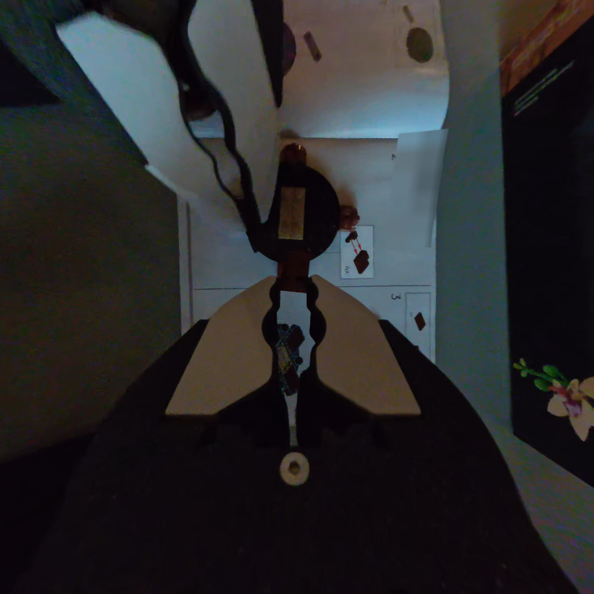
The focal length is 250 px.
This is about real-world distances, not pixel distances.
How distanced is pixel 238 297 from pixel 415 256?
130 mm

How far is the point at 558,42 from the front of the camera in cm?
13.4

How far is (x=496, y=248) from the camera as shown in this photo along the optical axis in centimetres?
17.5

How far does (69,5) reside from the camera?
7.4 centimetres

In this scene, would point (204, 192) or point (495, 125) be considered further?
point (495, 125)

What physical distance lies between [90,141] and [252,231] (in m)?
0.122

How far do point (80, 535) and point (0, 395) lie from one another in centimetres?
20.5

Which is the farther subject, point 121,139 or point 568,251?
point 568,251

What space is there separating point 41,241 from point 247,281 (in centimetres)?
13.8

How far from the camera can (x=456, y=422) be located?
62 mm

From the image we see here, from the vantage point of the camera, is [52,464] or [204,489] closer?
[204,489]

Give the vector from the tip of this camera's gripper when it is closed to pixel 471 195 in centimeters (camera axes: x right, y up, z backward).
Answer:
(12.3, 6.0, -3.0)

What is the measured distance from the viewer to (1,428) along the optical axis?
0.168 m

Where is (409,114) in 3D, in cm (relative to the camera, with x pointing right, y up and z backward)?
(7.3, 11.9, -16.2)

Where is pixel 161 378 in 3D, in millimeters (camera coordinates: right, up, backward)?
(-39, -23, -71)

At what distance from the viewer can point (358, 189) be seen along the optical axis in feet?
0.560

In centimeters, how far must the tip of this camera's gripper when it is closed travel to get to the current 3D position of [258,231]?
4.4

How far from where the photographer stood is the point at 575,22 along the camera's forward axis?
0.126 metres

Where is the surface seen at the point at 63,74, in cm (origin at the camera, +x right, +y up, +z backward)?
(-7.5, 7.2, -8.0)

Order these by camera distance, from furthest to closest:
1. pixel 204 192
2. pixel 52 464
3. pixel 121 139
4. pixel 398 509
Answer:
pixel 52 464, pixel 204 192, pixel 121 139, pixel 398 509

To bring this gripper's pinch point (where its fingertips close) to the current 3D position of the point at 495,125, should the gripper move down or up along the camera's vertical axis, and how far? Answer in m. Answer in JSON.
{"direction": "up", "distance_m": 0.108}

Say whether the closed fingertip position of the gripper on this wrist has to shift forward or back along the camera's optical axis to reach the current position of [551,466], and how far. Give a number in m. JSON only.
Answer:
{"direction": "forward", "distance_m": 0.039}

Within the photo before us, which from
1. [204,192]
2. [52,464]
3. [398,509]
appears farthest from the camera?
[52,464]

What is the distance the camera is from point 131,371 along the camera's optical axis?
17.0 cm

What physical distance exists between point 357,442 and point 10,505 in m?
0.231

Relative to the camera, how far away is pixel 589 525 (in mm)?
185
